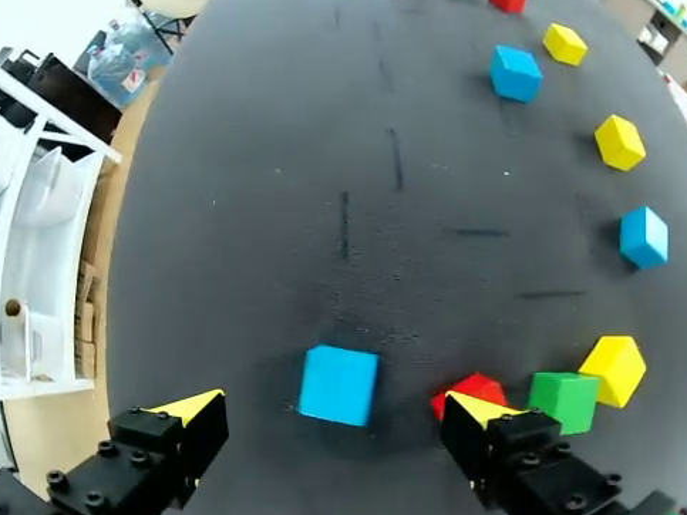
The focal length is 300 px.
If the arm must grab whichever item is horizontally nearer the right edge of the image, which does it take, the blue cube @ x=337, y=386 or the green cube @ x=565, y=394?
Answer:
the green cube
To hide the green cube @ x=565, y=394, which half of the photo should you cover, the left or right?
Answer:
right
